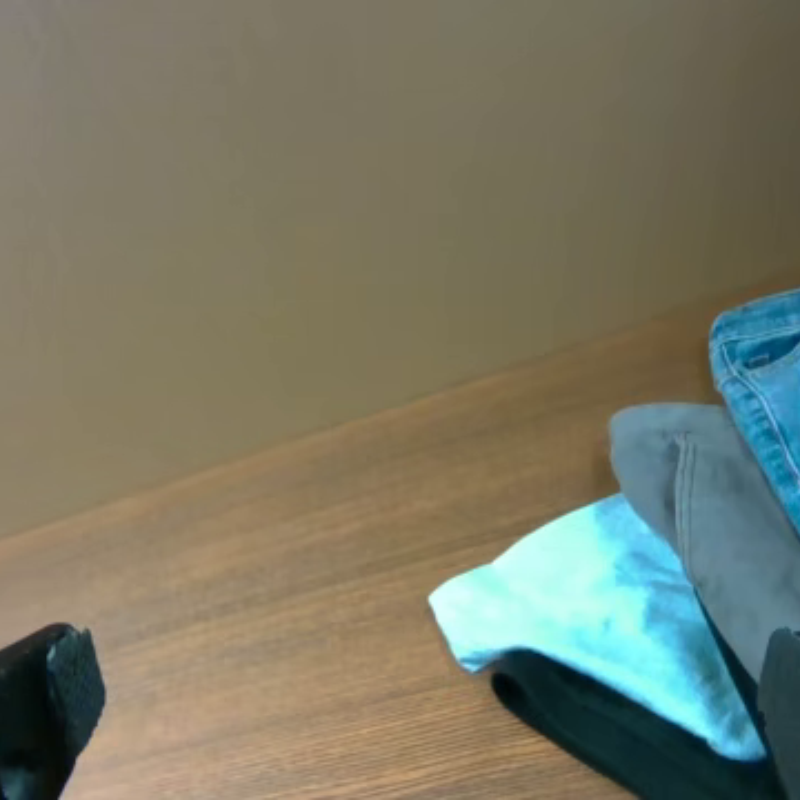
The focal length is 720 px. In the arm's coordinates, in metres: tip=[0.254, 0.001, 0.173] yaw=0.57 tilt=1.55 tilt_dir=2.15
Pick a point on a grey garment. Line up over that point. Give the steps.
Grey garment: at (696, 490)
Where the gripper would land: below the picture
Error right in the picture ~ 0.070 m
Error up in the picture ~ 0.195 m
Picture right, in the arm's axes = (cos(yaw), sin(yaw)) = (cos(0.57), sin(0.57)) = (0.842, 0.540)
Picture up, in the arm's axes = (-sin(yaw), cos(yaw)) = (-0.540, 0.842)
Move = error right * picture right + error up * picture up = 0.070 * (0.842, 0.540) + 0.195 * (-0.540, 0.842) = (-0.046, 0.202) m
Target = tip + move = (0.254, 0.001) + (-0.046, 0.202) = (0.208, 0.203) m
Distance to move = sqrt((-0.046)**2 + 0.202**2) = 0.207 m
Lined up before moving (within 0.02 m)? 0.207 >= 0.02, so no
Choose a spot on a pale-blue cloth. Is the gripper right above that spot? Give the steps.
Pale-blue cloth: at (583, 598)
Where the gripper would land: below the picture
Error right in the picture ~ 0.007 m
Error up in the picture ~ 0.201 m
Picture right, in the arm's axes = (cos(yaw), sin(yaw)) = (cos(0.57), sin(0.57)) = (0.842, 0.540)
Picture up, in the arm's axes = (-sin(yaw), cos(yaw)) = (-0.540, 0.842)
Move = error right * picture right + error up * picture up = 0.007 * (0.842, 0.540) + 0.201 * (-0.540, 0.842) = (-0.103, 0.173) m
Target = tip + move = (0.254, 0.001) + (-0.103, 0.173) = (0.151, 0.174) m
Distance to move = sqrt((-0.103)**2 + 0.173**2) = 0.201 m
Lined up (within 0.02 m)? 0.201 >= 0.02, so no
